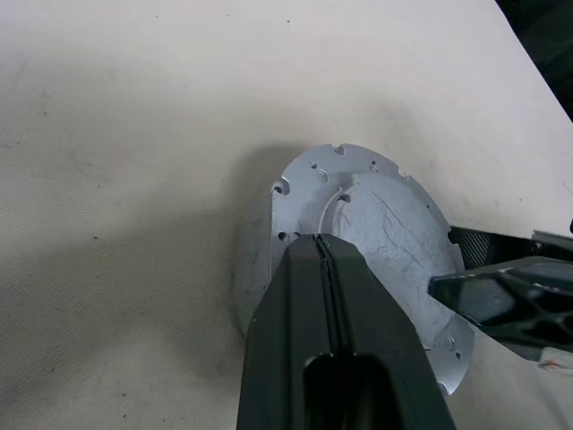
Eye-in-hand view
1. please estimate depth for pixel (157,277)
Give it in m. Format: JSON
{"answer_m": 0.110}
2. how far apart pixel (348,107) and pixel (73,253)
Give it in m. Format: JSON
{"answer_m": 0.153}
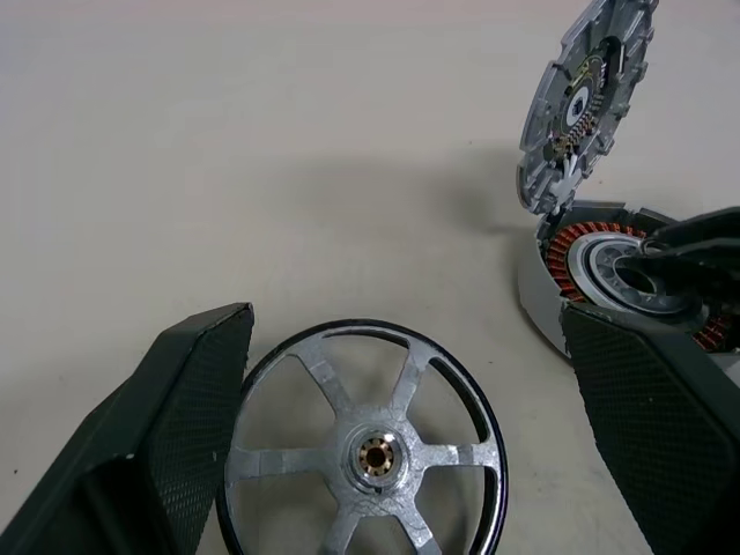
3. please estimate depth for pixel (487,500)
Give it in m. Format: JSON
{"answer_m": 0.135}
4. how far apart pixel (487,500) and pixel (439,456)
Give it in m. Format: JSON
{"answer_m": 0.022}
